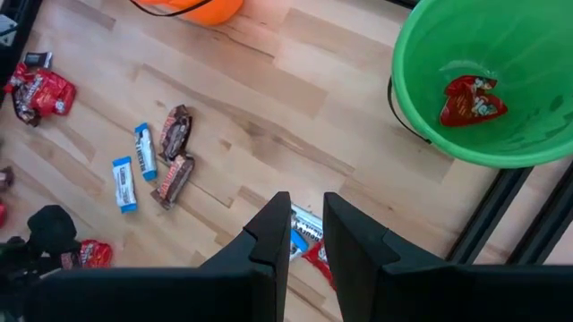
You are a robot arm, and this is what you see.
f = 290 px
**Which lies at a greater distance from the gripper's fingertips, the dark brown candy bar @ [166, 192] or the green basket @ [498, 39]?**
The dark brown candy bar

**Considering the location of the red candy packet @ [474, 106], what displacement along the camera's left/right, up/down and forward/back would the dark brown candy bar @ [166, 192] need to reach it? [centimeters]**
Right: 40.1 centimetres, then up: 11.2 centimetres, then back: 13.2 centimetres

